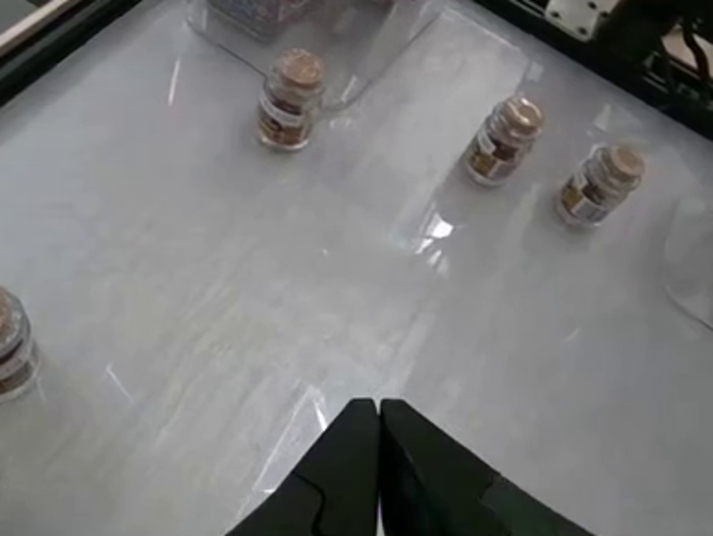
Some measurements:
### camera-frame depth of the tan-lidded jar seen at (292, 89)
38.6 centimetres

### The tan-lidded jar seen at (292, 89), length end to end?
6.6 centimetres

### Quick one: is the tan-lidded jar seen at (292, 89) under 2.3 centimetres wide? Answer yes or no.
no

